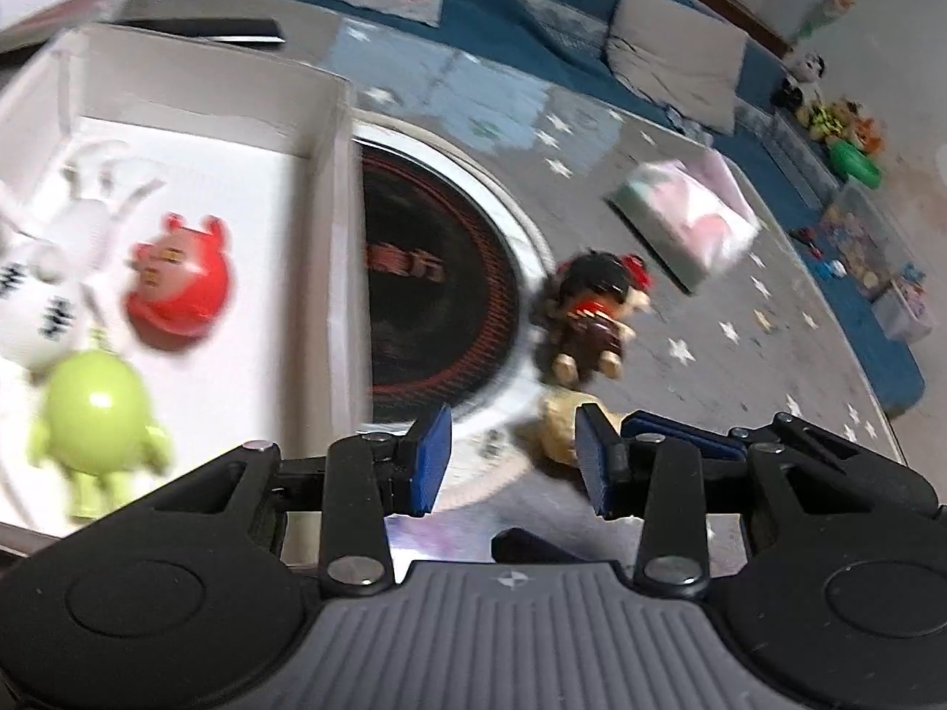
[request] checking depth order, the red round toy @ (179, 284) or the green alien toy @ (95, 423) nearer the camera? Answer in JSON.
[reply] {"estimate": "green alien toy"}
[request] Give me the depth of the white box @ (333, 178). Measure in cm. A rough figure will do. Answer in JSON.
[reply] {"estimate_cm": 26}
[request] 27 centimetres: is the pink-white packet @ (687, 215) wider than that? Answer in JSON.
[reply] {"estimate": false}
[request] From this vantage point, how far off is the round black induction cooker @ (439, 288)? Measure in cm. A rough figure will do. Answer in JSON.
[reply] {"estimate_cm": 35}
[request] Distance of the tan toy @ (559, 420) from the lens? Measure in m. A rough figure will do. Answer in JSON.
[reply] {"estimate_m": 0.28}
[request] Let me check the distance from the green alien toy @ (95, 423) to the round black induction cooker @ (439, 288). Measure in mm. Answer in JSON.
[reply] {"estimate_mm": 230}
